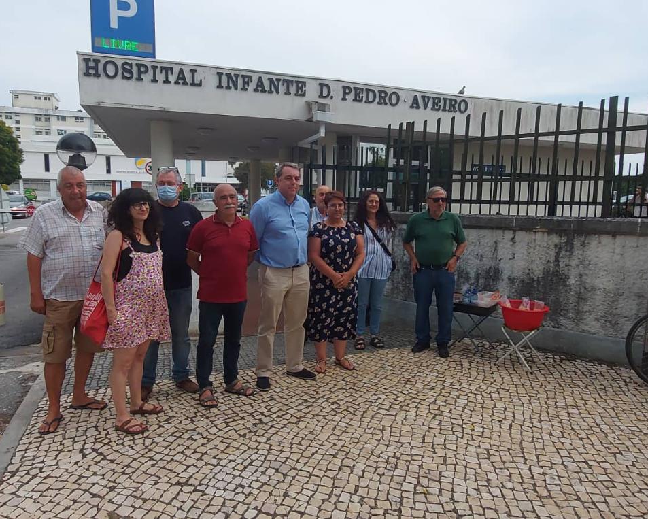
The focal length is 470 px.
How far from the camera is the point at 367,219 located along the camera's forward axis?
5.30m

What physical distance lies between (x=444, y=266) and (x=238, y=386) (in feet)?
8.09

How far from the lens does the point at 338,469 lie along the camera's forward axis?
2869mm

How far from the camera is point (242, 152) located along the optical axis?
57.5 feet

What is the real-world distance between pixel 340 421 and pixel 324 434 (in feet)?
0.78

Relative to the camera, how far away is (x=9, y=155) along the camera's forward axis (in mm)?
31500

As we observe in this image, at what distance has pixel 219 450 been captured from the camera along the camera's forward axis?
3.06 meters

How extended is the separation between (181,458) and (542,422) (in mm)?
2548

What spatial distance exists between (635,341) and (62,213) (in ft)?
16.7

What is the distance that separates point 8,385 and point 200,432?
2325 mm

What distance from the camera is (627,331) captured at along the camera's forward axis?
4701 mm

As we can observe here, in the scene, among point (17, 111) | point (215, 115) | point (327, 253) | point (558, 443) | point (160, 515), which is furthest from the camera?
point (17, 111)

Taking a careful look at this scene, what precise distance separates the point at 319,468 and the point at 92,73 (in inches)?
352

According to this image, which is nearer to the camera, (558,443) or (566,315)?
(558,443)

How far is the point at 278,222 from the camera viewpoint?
4.01m

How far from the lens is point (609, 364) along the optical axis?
4.73m

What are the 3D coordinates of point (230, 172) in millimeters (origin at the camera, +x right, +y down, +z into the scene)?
(-11496, -10667, 58133)

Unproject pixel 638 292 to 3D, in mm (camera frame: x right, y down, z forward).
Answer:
(3034, 315, 4580)

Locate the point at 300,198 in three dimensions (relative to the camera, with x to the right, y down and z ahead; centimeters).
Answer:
(-21, -54, 423)

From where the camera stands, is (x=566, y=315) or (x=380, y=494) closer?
(x=380, y=494)

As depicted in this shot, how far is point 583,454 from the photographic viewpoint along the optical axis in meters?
3.07

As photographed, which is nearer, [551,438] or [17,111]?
[551,438]

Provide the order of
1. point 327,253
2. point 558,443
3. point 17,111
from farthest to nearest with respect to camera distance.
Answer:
point 17,111, point 327,253, point 558,443
